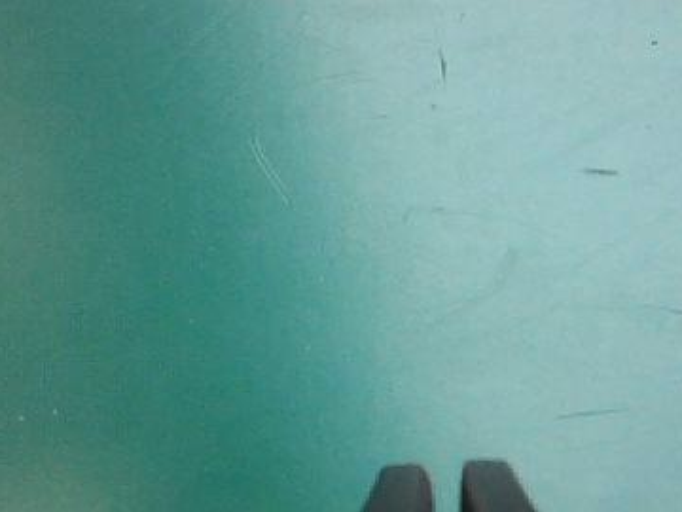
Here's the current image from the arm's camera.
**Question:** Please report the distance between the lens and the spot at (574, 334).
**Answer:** Close to 225mm.

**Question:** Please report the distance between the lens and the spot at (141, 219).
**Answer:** Close to 246mm.

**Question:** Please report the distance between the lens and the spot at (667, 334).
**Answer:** Close to 223mm.

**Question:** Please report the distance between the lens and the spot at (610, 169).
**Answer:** Close to 238mm.

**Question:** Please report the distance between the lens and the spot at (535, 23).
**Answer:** Close to 253mm.

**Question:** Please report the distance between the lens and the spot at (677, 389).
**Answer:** Close to 219mm.

